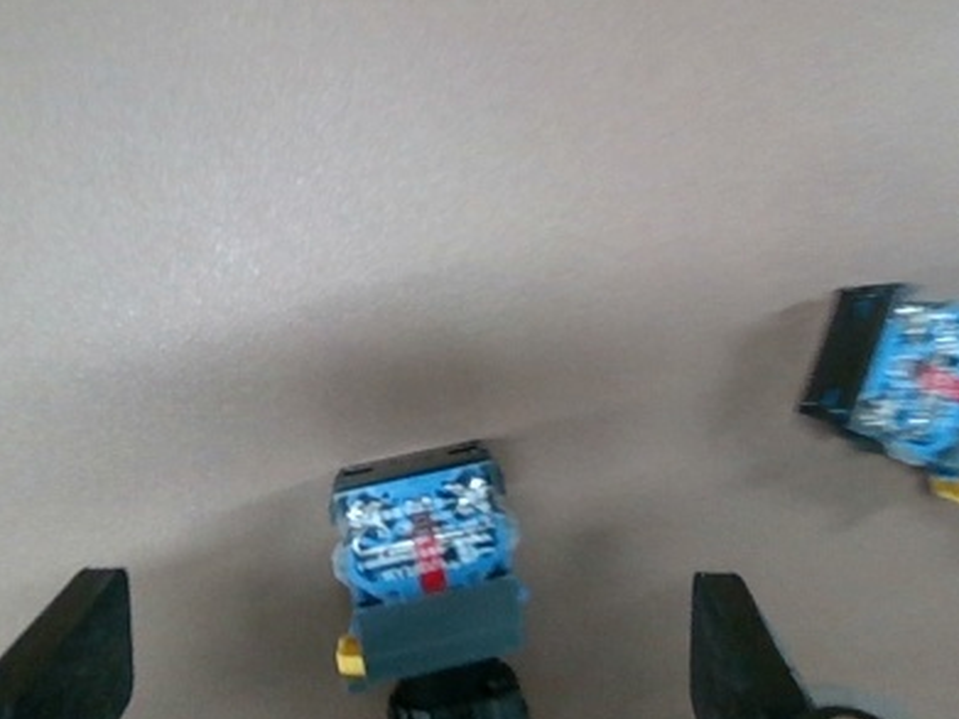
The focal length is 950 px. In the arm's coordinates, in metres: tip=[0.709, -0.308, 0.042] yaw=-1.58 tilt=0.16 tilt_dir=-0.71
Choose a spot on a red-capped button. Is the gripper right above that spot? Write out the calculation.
Red-capped button: at (430, 602)
Spot straight below the gripper: (409, 551)
Offset right in the image ≈ 0.003 m
Offset up in the image ≈ -0.010 m
Image right, in the arm's axes = (cos(yaw), sin(yaw)) = (cos(-1.58), sin(-1.58)) = (-0.009, -1.000)
Image up, in the arm's axes = (-sin(yaw), cos(yaw)) = (1.000, -0.009)
Move = offset right × image right + offset up × image up = 0.003 × (-0.009, -1.000) + (-0.010) × (1.000, -0.009) = (-0.010, -0.003) m
Goal = tip + move = (0.709, -0.308) + (-0.010, -0.003) = (0.699, -0.311) m
Distance to move = √((-0.010)² + (-0.003)²) = 0.010 m
Lined up (within 0.02 m)? 0.010 < 0.02, so yes
